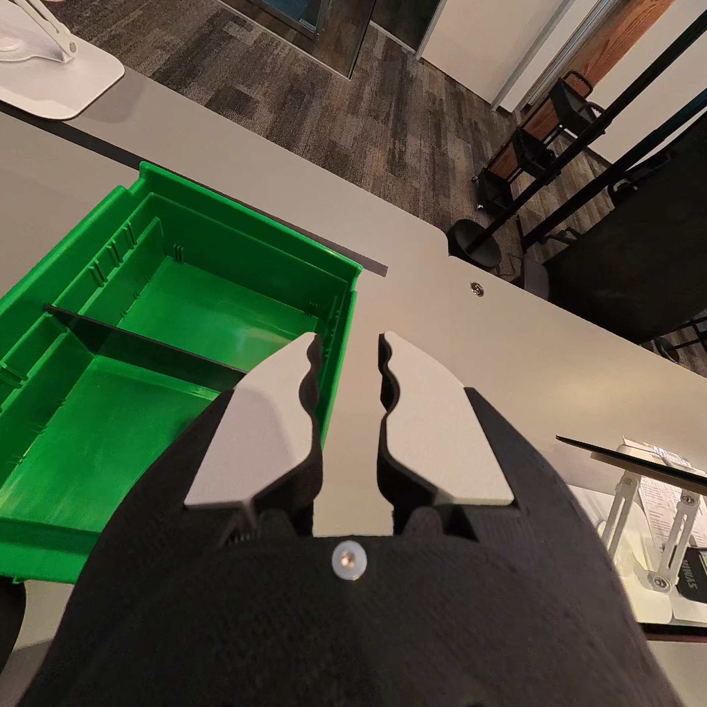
the surface at (697, 187) camera range: 29.5 inches
closest to lens, the surface at (286, 426) or the surface at (85, 365): The surface at (286, 426)
further back: the surface at (467, 133) or the surface at (454, 315): The surface at (467, 133)
nearer the camera, the surface at (530, 69) or the surface at (686, 676): The surface at (686, 676)
